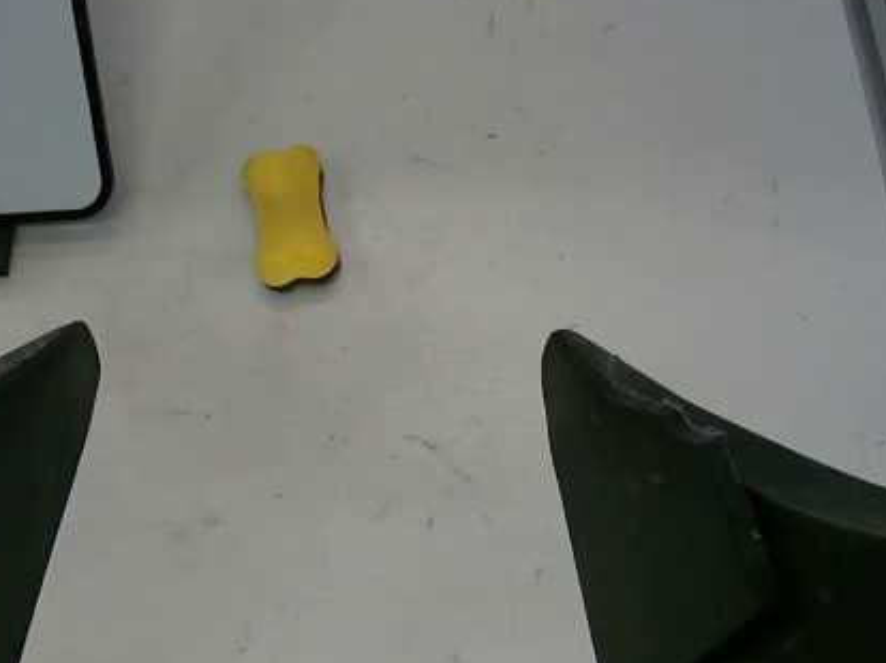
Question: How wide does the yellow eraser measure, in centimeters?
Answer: ~3.4 centimeters

